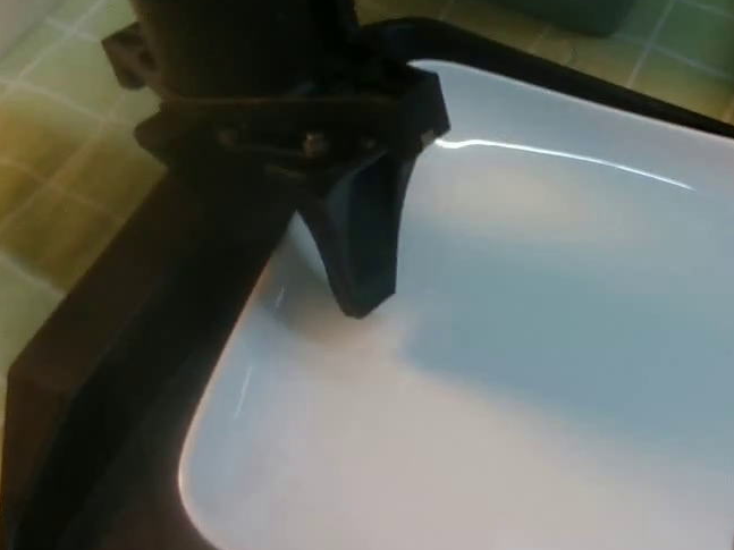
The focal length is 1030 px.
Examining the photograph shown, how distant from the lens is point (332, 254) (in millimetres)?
365

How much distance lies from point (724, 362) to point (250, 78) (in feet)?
0.675

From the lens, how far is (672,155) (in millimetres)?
440

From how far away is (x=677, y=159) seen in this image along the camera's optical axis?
17.29 inches

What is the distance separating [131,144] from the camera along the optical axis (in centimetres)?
46.7

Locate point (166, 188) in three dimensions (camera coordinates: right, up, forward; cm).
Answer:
(-7.8, 3.4, 42.8)

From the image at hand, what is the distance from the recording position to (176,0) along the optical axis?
1.008ft

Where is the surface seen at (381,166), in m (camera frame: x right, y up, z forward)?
(0.005, 0.036, 0.349)

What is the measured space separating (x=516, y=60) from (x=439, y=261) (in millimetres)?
116

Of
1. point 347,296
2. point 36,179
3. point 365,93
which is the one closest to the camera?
point 365,93

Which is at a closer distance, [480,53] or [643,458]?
[643,458]

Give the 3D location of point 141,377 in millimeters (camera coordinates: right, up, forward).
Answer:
(-81, -38, 393)

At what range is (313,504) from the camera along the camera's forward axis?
14.37 inches

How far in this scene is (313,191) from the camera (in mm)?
339

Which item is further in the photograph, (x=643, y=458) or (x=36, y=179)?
(x=36, y=179)

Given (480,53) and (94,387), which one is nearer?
(94,387)

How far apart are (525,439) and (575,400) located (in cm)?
2.5

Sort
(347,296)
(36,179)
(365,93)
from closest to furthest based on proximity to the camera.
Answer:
1. (365,93)
2. (347,296)
3. (36,179)

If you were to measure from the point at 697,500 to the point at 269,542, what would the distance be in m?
0.151

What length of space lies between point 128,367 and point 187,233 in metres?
0.057

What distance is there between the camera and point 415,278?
0.415 m

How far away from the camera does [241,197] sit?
14.88 inches

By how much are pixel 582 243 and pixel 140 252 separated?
174 millimetres
